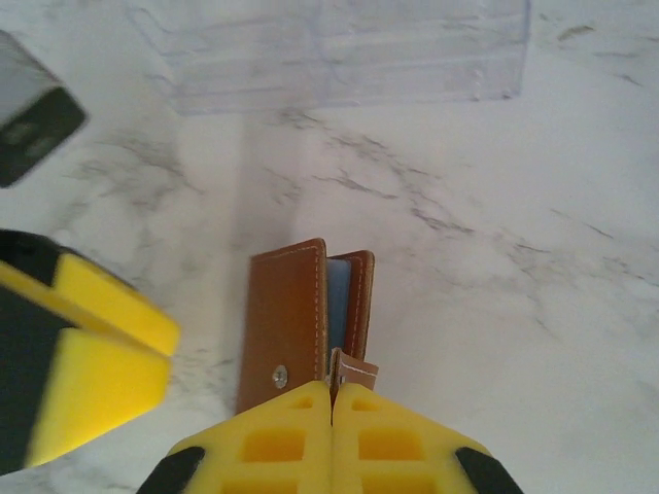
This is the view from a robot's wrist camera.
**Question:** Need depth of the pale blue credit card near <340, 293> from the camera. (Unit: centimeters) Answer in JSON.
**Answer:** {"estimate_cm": 14.9}

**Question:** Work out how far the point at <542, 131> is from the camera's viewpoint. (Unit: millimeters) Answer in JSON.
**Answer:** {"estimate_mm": 182}

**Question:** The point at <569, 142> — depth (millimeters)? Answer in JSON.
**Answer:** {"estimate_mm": 178}

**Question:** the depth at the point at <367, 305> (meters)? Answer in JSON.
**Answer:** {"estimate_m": 0.145}

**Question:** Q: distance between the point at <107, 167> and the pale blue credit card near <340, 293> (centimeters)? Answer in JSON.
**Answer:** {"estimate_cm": 20.3}

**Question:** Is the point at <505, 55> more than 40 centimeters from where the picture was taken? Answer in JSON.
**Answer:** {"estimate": false}

